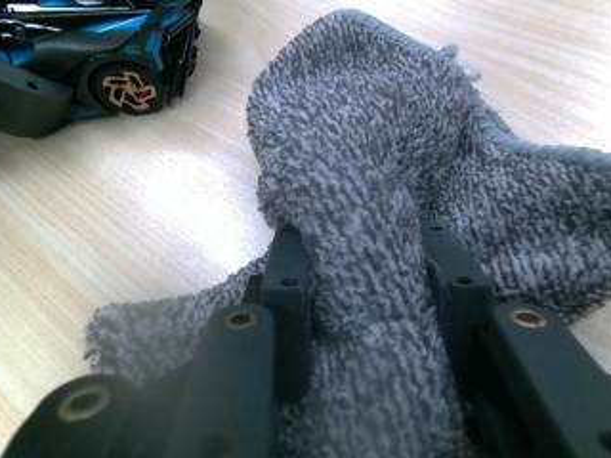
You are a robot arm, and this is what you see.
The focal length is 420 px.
### whats closer to the camera point (445, 281) or the grey cloth seen at (415, 172)
(A) point (445, 281) (B) the grey cloth seen at (415, 172)
(A) point (445, 281)

### Measure the straight-line distance from point (419, 245) to the grey cloth seen at (415, 172).
(A) 2.6 centimeters (B) 1.6 centimeters
(A) 2.6 centimeters

### how far away is point (125, 333) from the camera in this shot
(A) 14.3 centimeters (B) 5.1 centimeters (C) 8.5 centimeters (D) 3.0 centimeters
(C) 8.5 centimeters

### What depth does the camera see point (102, 187) at?
(A) 13.9 centimeters (B) 8.6 centimeters
(A) 13.9 centimeters

### I'd like the distance from the camera to point (92, 180).
(A) 14.0 centimeters (B) 6.8 centimeters
(A) 14.0 centimeters

### Which has the lower depth value, point (438, 424) or point (176, 144)?
(A) point (176, 144) (B) point (438, 424)
(B) point (438, 424)

